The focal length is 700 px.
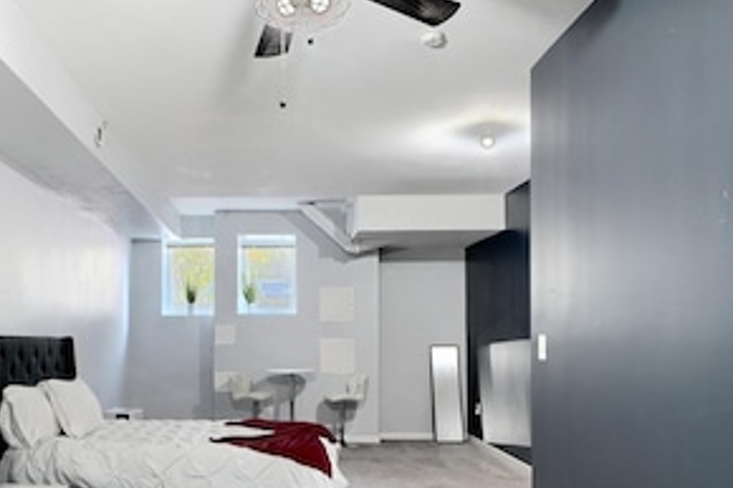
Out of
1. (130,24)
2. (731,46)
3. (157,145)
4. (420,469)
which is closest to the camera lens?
(731,46)

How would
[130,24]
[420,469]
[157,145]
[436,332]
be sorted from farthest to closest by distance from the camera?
[436,332], [420,469], [157,145], [130,24]

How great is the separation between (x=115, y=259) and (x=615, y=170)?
17.5 feet

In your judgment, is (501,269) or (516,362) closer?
(516,362)

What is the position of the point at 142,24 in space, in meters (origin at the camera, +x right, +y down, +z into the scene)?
(-1.02, -0.97, 3.15)

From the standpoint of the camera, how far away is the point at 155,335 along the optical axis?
25.8ft

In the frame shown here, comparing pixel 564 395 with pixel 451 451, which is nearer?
pixel 564 395

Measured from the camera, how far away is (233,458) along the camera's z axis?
347 centimetres

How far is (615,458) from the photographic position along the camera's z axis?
9.52 feet

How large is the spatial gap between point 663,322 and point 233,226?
19.0 ft

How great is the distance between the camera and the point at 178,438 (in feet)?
12.9

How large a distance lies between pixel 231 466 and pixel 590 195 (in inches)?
82.6

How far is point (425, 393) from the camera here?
8351mm

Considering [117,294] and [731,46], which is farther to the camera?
[117,294]

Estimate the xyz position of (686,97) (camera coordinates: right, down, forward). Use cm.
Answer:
(101, -46, 257)

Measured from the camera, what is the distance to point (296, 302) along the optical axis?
7.92m

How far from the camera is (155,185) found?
6098mm

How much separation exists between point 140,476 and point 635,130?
271 centimetres

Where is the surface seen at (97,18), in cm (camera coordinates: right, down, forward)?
(-121, -99, 309)

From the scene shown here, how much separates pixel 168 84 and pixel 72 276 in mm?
2278

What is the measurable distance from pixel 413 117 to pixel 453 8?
2.15 m

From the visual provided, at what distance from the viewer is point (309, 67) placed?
3.80 m

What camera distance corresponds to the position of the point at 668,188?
264 centimetres
